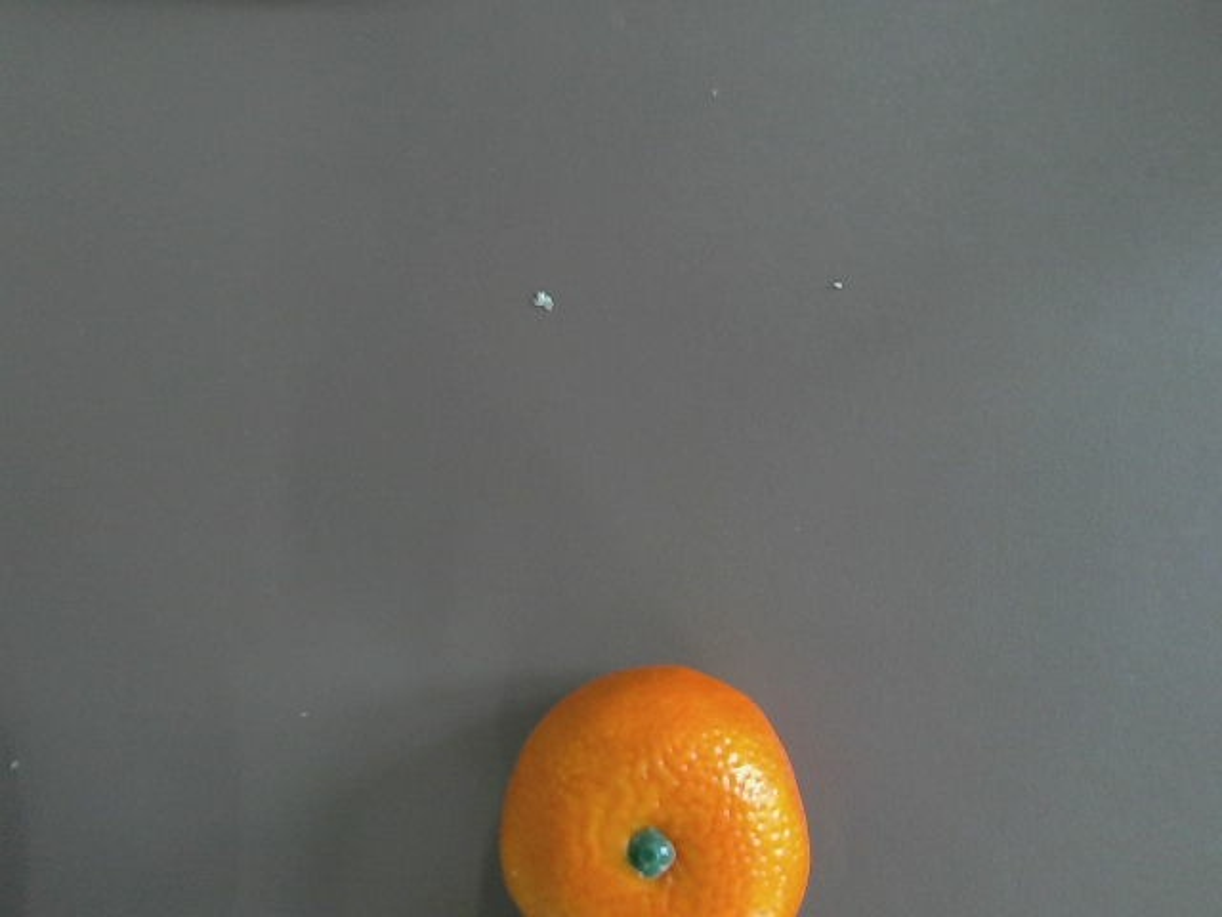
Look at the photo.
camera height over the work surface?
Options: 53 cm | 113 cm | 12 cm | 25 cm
25 cm
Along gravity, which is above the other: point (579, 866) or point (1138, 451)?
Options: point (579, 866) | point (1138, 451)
point (579, 866)
